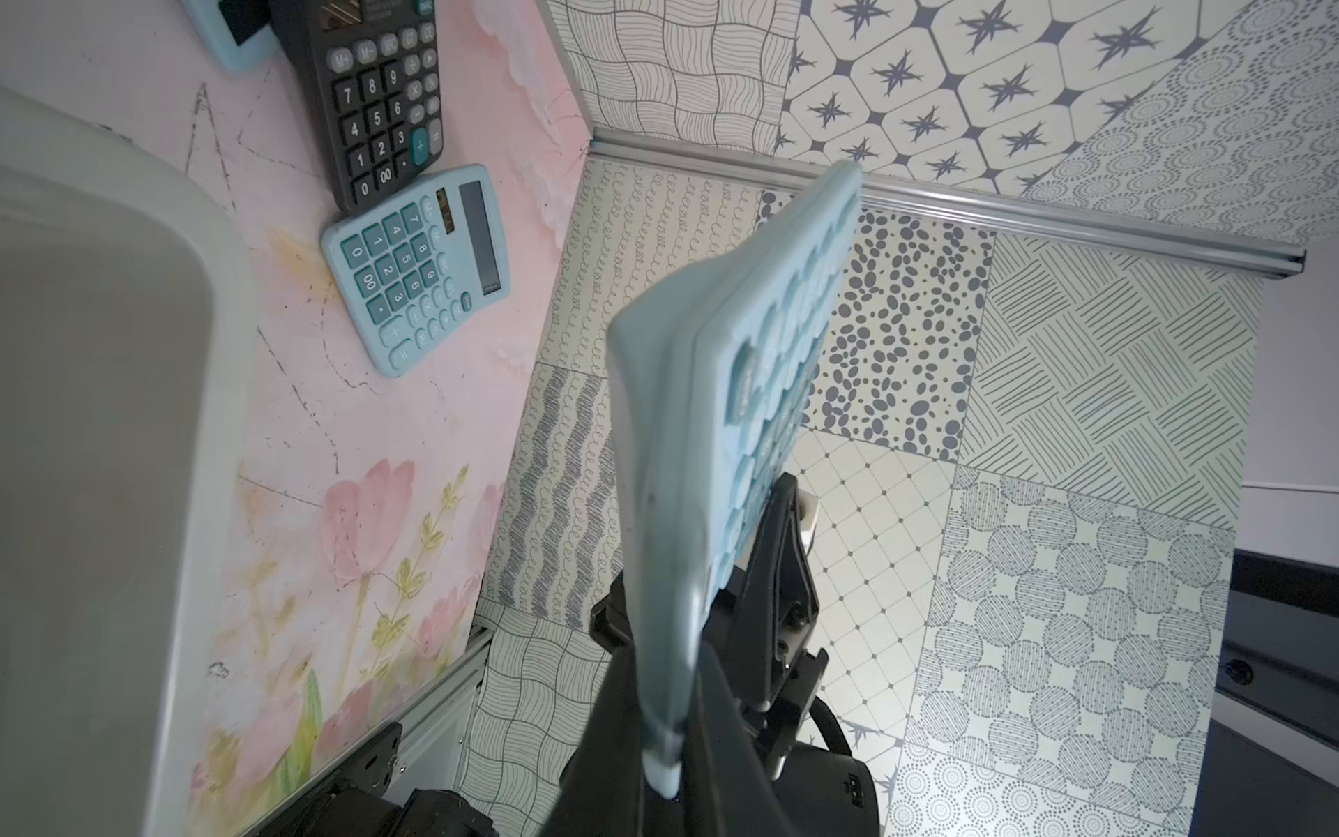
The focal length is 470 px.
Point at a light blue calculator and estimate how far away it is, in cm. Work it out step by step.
Position in the image: (415, 257)
Opposite edges: (390, 197), (462, 322)
Size in the image = sqrt((462 - 390)**2 + (322 - 197)**2) = 144 px
Real size ~ 11.3 cm
Depth = focal length * real size / size in the image = 470 * 11.3 / 144 = 36.9 cm
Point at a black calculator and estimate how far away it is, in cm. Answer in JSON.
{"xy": [360, 47], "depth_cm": 26.1}
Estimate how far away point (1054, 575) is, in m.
0.624
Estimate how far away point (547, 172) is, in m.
0.577
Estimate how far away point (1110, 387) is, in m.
0.635
